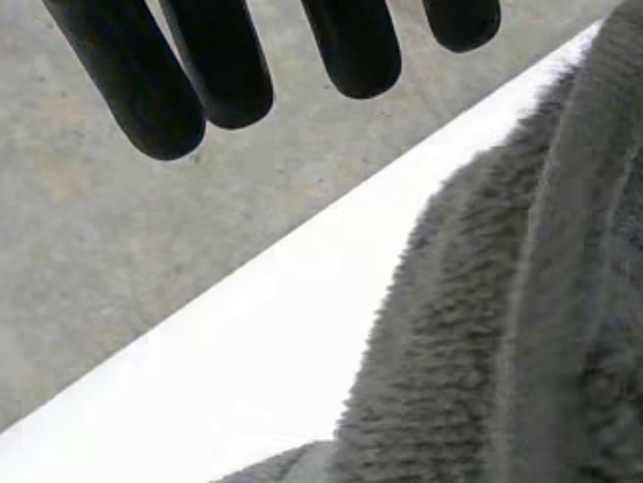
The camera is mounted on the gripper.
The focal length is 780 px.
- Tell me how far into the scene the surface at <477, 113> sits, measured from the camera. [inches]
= 26.4
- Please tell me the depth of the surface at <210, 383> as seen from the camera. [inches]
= 19.7
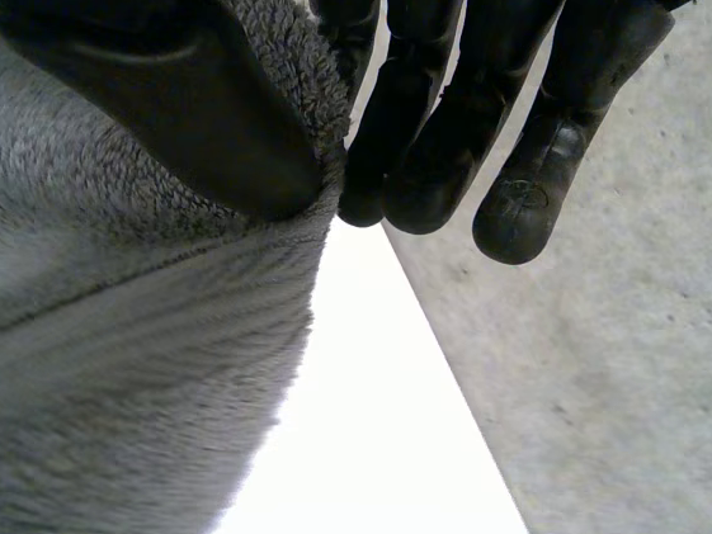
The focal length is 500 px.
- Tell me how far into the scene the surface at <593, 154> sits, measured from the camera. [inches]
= 22.0
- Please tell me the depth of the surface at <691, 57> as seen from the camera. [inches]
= 19.8
